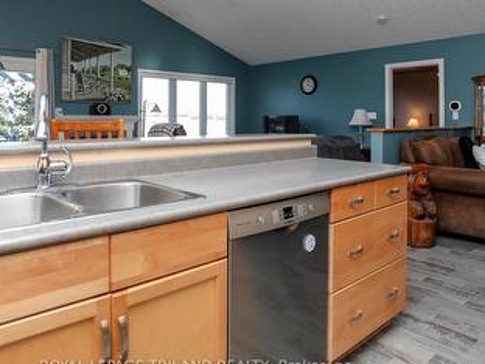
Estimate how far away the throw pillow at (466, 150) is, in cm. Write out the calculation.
Edges: (464, 136), (471, 168)
Physical span: about 38.4 cm
Span in pixels = sqrt((471 - 464)^2 + (168 - 136)^2) = 33 px
Focal length: about 400 px
Depth = focal length * physical span / span in pixels = 400 * 38.4 / 33 = 465.5 cm
